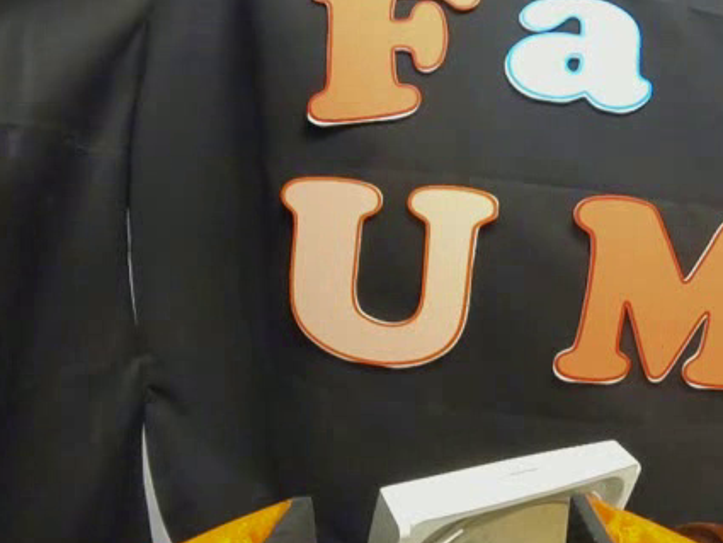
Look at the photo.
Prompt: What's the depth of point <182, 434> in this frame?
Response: I'd estimate 84.4 centimetres.

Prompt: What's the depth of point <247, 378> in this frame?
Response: I'd estimate 84.7 centimetres.

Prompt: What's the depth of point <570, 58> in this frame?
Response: I'd estimate 73.5 centimetres.

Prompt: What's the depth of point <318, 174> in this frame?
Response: I'd estimate 80.1 centimetres.

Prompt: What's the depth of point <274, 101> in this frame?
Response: I'd estimate 81.2 centimetres.

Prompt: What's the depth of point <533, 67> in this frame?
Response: I'd estimate 74.5 centimetres.

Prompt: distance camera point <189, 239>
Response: Looks like 83.6 centimetres.

